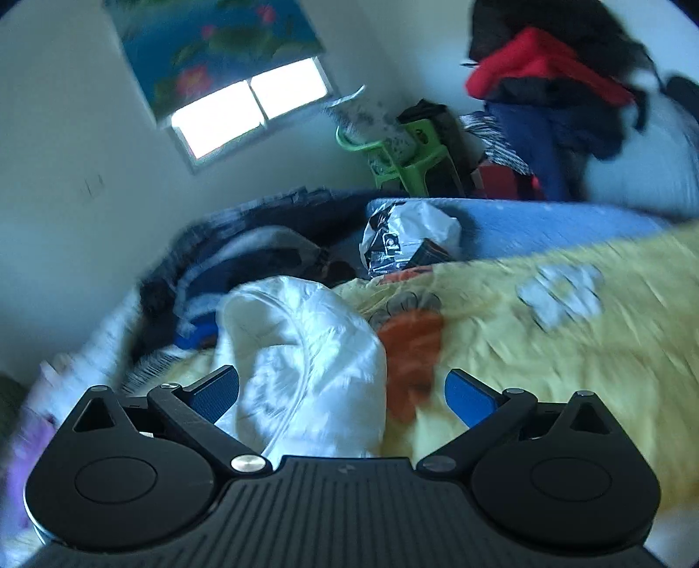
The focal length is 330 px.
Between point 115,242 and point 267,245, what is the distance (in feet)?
5.088

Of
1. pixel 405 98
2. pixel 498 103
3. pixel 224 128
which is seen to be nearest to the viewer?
pixel 498 103

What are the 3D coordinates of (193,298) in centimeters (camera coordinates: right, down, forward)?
(-25.5, 1.0, 50.5)

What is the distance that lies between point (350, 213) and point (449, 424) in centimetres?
56.9

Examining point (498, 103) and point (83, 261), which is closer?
point (498, 103)

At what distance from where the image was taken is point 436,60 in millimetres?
1756

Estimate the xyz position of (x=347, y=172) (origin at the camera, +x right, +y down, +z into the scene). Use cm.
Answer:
(1.6, -82.1, 211.6)

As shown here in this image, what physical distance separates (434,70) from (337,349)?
2334 mm

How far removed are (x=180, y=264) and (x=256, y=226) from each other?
0.207 m

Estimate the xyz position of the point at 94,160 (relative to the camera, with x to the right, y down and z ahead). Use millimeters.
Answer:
(-1434, -756, 1329)

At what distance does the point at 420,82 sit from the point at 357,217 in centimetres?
196.0

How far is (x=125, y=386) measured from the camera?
0.646 m

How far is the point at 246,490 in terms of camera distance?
4.8 centimetres

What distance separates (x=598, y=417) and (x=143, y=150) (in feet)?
6.734

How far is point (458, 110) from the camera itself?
193.3cm

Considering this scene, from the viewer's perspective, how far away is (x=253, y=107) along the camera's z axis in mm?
1746

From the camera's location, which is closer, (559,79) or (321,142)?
(559,79)

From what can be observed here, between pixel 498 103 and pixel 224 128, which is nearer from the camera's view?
pixel 498 103

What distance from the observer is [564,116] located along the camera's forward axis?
783 mm

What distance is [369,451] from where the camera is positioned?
22.0cm

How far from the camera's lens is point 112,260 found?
1518 mm

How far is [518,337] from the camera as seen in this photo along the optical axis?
0.269 meters

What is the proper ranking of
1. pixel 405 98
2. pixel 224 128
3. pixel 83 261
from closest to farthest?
pixel 83 261, pixel 224 128, pixel 405 98
